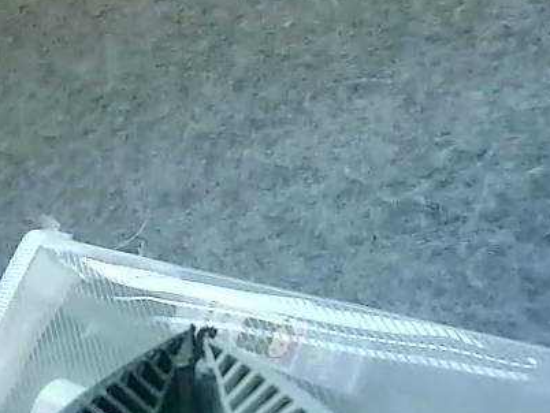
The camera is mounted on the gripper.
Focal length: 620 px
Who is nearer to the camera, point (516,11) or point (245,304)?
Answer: point (245,304)
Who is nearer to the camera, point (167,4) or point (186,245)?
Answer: point (186,245)
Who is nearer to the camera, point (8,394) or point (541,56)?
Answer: point (8,394)
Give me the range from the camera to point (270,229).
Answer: 24.8 cm
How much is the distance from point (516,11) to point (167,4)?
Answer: 20.0 cm
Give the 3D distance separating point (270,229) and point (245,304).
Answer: 3.7 cm
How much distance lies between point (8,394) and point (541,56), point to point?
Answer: 25.4 cm
